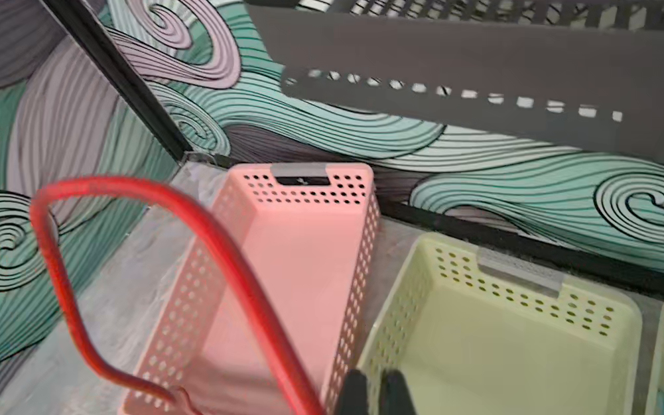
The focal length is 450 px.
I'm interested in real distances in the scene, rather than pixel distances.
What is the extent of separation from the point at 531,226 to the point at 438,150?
143 mm

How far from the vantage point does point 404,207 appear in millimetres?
623

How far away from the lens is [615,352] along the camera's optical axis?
42.3cm

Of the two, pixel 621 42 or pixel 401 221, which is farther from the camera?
pixel 401 221

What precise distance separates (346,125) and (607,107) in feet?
1.340

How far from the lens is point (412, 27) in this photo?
0.179 metres

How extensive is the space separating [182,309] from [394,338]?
0.819 feet

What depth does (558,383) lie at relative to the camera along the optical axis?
1.419 feet

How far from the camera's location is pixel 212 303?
0.596 meters

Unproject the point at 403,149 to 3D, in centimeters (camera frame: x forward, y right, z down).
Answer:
(53.8, 9.1, -6.8)

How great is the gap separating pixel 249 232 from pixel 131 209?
0.270m

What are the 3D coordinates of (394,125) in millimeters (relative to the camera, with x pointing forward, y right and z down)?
(512, 76, -91)

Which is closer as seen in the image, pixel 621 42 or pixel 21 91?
pixel 621 42

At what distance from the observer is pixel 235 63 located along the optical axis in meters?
0.572

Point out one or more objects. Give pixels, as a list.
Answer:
- red cable (58, 273)

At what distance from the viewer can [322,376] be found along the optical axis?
0.513 metres

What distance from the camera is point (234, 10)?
0.490 meters

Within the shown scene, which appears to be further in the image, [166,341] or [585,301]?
[166,341]
